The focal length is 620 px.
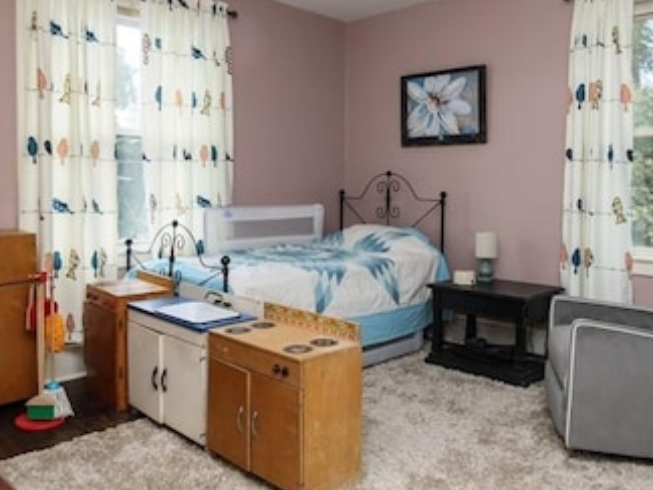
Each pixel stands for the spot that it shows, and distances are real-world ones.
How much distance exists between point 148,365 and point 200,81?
2084mm

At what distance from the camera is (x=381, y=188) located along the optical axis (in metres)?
5.25

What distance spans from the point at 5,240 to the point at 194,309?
1.08 meters

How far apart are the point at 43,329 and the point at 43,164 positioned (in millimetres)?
947

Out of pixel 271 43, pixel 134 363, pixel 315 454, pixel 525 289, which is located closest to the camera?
pixel 315 454

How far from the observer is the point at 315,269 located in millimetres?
3784

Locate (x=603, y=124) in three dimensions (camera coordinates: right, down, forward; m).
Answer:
(1.71, -0.75, 3.81)

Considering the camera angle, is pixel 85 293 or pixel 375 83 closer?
pixel 85 293

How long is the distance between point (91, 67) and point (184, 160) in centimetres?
83

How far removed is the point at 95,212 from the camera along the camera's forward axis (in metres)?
3.73

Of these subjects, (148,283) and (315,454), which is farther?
(148,283)

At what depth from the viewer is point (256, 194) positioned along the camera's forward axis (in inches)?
189

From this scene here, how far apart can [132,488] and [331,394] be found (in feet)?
2.83

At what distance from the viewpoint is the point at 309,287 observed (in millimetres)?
3654

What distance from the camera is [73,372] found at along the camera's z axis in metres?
3.78

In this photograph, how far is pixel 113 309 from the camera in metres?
3.24

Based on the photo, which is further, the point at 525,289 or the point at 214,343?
the point at 525,289

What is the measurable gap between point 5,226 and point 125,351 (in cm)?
105

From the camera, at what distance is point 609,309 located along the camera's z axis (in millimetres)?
3256

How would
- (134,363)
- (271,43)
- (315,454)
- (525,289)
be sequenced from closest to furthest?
(315,454), (134,363), (525,289), (271,43)

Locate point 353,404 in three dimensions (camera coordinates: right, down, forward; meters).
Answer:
(0.10, 0.61, 2.43)

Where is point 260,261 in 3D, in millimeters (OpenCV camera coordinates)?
(-417, 96, 3965)

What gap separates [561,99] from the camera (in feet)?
13.4
